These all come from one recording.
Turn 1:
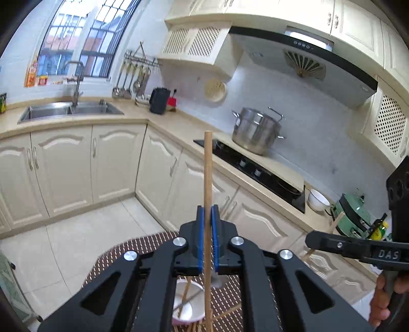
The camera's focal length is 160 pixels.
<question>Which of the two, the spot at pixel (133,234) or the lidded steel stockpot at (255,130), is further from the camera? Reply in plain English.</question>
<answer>Looks like the spot at pixel (133,234).</answer>
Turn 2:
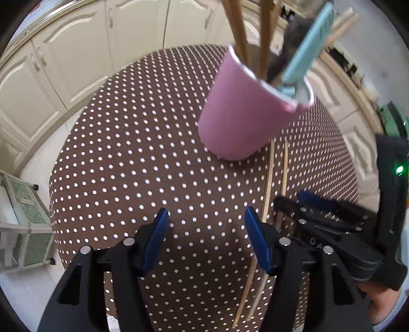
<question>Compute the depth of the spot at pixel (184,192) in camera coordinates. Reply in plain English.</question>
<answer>6.9 inches, roughly.</answer>
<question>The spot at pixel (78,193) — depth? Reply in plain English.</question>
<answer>The depth is 5.5 inches.</answer>
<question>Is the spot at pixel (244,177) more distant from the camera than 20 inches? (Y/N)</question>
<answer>N</answer>
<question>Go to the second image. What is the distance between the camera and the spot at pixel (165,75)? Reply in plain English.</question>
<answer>I'd say 8.6 inches.</answer>
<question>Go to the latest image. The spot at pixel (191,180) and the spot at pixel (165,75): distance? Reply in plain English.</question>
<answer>The distance is about 7.0 inches.</answer>
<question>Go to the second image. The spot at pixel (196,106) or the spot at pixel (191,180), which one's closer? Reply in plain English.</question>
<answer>The spot at pixel (191,180), it seems.</answer>
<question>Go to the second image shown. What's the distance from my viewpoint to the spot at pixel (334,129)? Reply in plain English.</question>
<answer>Somewhere near 12.9 inches.</answer>
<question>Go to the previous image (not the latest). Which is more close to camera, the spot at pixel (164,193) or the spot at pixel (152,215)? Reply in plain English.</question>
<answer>I'd say the spot at pixel (164,193).</answer>
